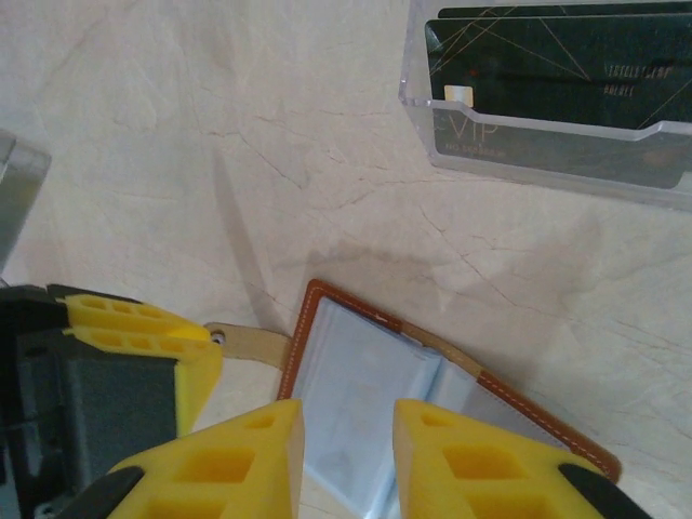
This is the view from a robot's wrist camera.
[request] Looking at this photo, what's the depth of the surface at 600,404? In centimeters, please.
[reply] About 16.4 centimeters.
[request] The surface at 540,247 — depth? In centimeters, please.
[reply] About 17.2 centimeters.
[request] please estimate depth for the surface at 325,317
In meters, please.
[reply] About 0.220 meters.
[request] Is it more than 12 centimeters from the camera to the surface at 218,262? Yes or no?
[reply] Yes.
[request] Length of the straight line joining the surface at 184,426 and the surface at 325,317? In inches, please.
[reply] About 3.4 inches.
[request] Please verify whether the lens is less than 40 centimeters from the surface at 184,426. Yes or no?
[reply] Yes.
